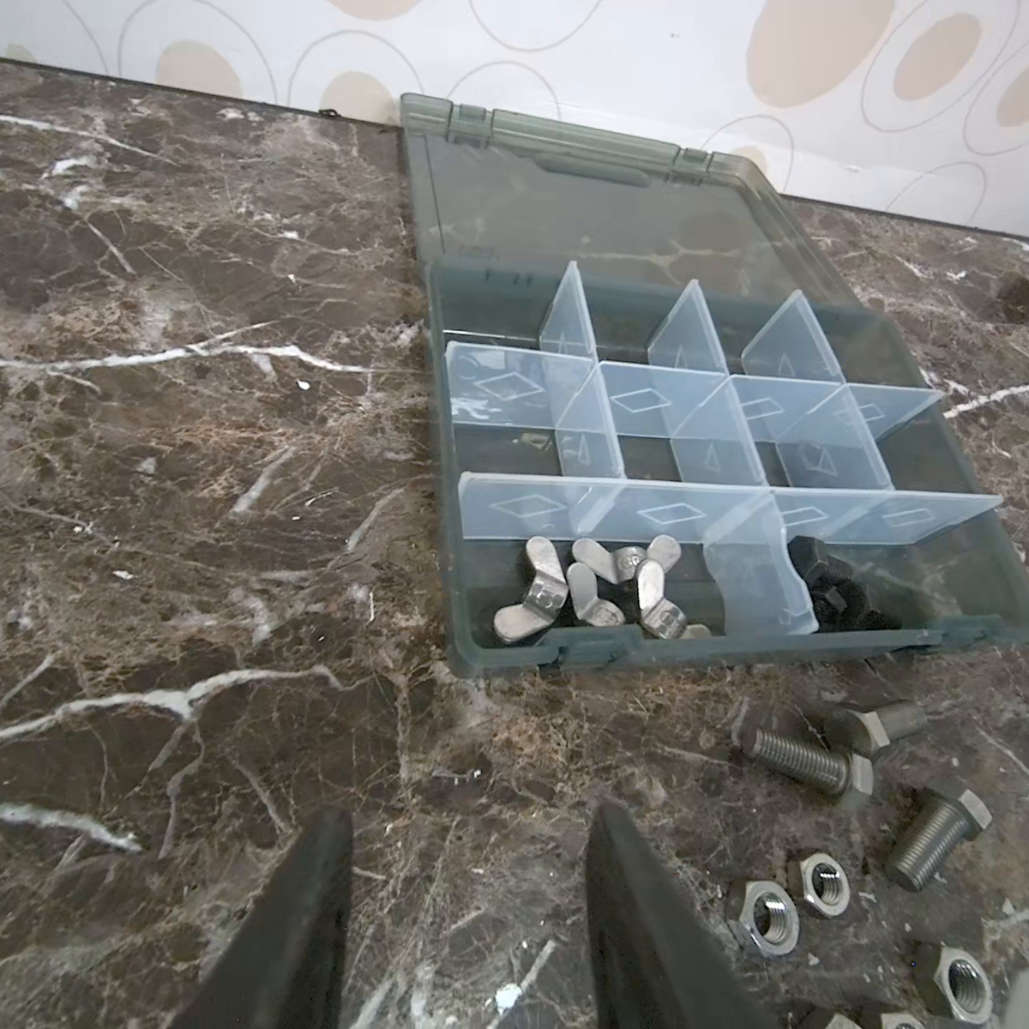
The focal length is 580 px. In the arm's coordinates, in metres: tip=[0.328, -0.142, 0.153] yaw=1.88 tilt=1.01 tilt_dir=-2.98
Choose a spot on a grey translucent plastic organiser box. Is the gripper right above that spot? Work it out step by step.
Grey translucent plastic organiser box: pixel (719, 644)
Where the gripper would land: (379, 857)
Offset right in the image ≈ 0.127 m
Offset up in the image ≈ 0.070 m
Image right, in the arm's axes = (cos(yaw), sin(yaw)) = (cos(1.88), sin(1.88)) = (-0.304, 0.953)
Image up, in the arm's axes = (-sin(yaw), cos(yaw)) = (-0.953, -0.304)
Move = offset right × image right + offset up × image up = 0.127 × (-0.304, 0.953) + 0.070 × (-0.953, -0.304) = (-0.105, 0.100) m
Target = tip + move = (0.328, -0.142) + (-0.105, 0.100) = (0.223, -0.042) m
Distance to move = √((-0.105)² + 0.100²) = 0.145 m
Lined up (within 0.02 m)? 0.145 ≥ 0.02, so no
